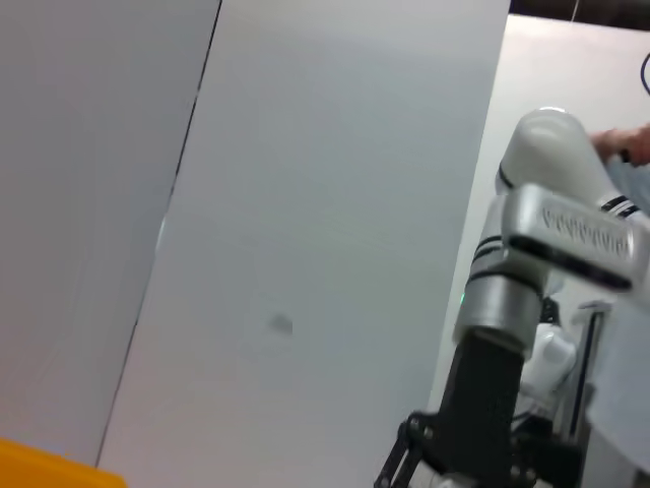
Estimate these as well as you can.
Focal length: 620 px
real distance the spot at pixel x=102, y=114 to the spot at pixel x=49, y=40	4.4 in
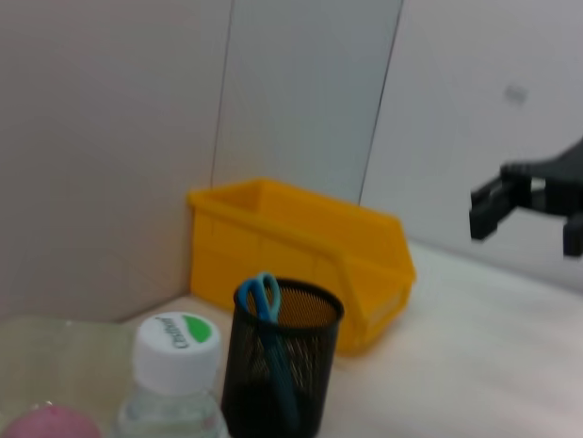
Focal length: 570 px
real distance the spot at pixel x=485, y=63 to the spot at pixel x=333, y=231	15.4 in
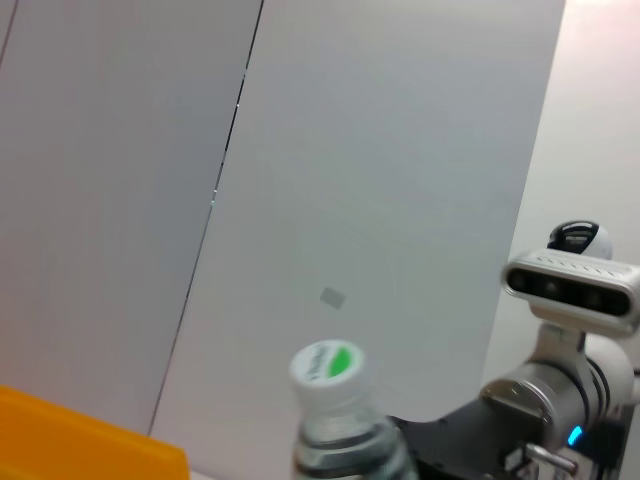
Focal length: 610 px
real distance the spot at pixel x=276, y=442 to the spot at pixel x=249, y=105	18.2 in
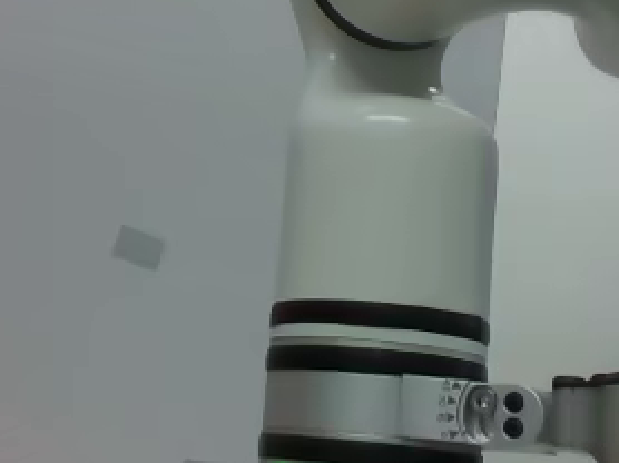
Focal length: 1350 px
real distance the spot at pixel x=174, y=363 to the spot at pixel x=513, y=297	69.3 in
